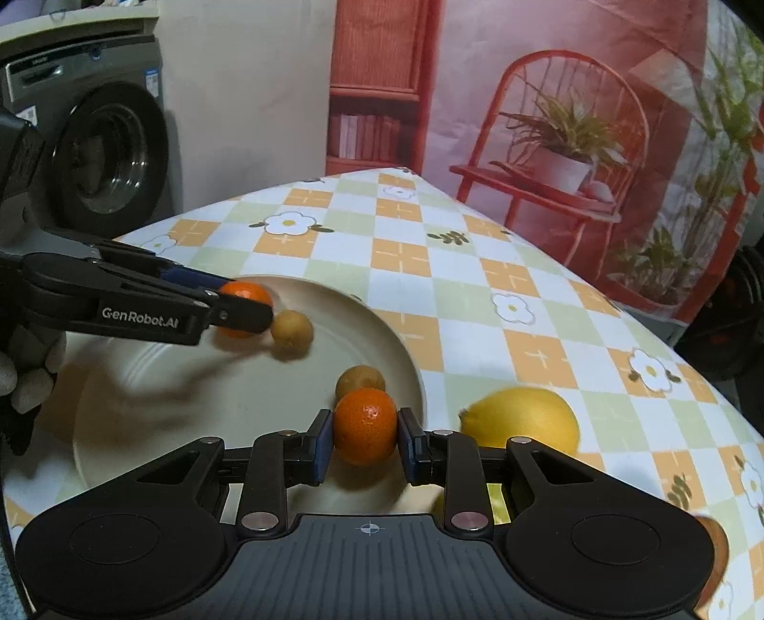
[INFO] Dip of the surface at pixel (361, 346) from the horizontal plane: 37°
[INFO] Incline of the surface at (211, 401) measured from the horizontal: 1°
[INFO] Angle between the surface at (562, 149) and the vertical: 0°
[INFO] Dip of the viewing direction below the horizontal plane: 39°
